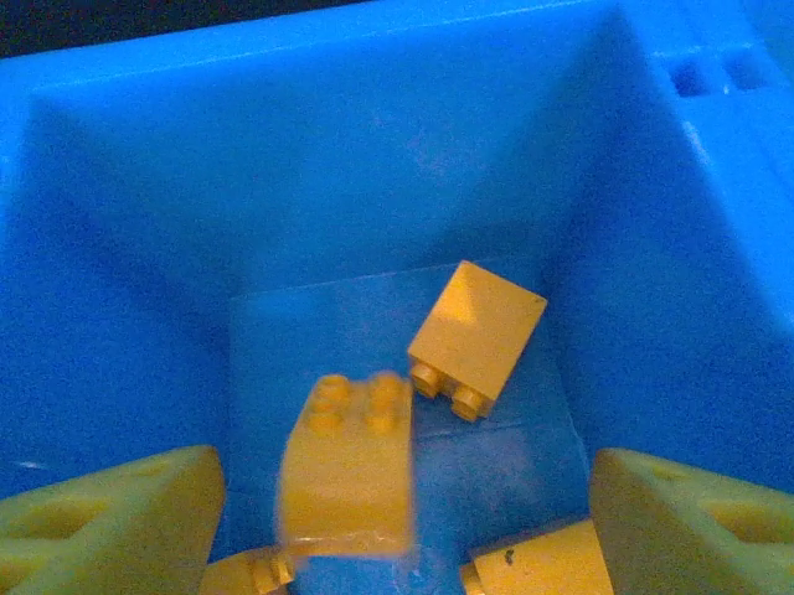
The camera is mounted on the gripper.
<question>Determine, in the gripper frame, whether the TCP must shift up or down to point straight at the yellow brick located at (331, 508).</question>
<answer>Down</answer>
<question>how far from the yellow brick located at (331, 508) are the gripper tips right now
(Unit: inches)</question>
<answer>1.2 in</answer>
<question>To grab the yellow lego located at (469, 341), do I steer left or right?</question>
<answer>Right</answer>
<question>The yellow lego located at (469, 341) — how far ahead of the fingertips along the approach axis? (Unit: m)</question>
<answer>0.062 m</answer>
